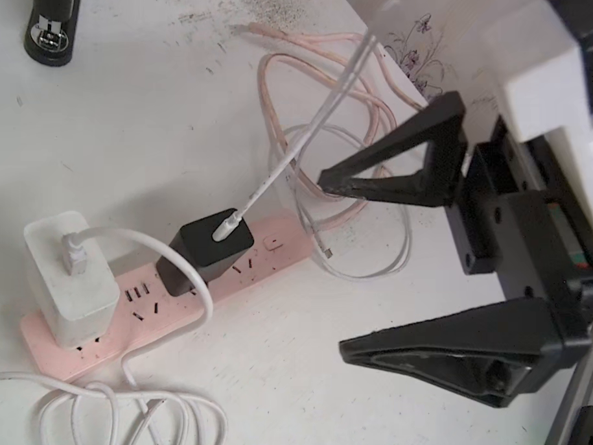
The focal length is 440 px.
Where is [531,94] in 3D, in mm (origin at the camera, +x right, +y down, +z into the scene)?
(70, -35, 149)

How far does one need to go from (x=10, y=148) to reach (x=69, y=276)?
0.521 ft

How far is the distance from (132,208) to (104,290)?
0.135m

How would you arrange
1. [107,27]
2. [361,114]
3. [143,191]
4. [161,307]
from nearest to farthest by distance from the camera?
[161,307]
[143,191]
[107,27]
[361,114]

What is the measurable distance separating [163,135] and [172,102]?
4.0 centimetres

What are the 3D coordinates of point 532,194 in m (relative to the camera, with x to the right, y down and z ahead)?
(0.100, -0.010, 0.207)

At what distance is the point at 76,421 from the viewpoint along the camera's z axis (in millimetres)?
241

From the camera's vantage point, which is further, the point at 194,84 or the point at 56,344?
the point at 194,84

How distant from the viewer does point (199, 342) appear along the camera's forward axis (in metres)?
0.313

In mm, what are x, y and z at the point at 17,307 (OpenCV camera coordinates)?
(-182, 51, 258)

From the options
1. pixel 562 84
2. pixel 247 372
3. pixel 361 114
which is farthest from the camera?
pixel 361 114

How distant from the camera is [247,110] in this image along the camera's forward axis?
1.498 feet

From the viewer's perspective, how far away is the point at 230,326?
33.3cm

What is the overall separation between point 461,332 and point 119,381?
0.691 feet

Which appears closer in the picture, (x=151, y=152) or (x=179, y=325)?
(x=179, y=325)

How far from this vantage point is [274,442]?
307 mm

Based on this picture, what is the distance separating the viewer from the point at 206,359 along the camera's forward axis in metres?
0.310

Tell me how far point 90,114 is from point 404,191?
0.257m

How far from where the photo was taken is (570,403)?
0.510 meters

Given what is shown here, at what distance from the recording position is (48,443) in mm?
232

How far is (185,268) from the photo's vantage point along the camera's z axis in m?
0.237

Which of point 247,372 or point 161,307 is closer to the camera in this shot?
point 161,307

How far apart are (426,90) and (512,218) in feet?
1.854
